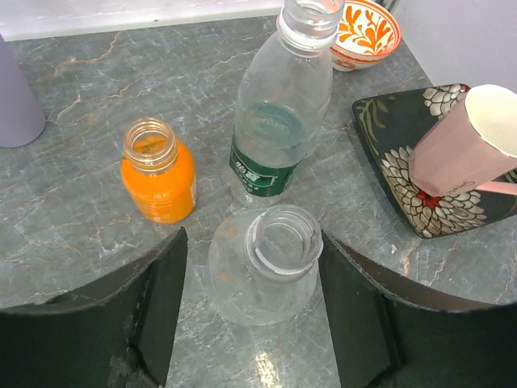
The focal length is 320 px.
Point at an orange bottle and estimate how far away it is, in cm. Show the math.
Position in the image: (157, 167)
Edges: (121, 170), (195, 170)
Size in the image = 195 - 121 = 74 px
Physical size: about 6.0 cm
Distance from the camera = focal length * physical size / size in the image = 320 * 6.0 / 74 = 25.9 cm
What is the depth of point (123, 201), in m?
0.331
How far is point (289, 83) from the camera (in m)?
0.182
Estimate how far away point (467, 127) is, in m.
0.282
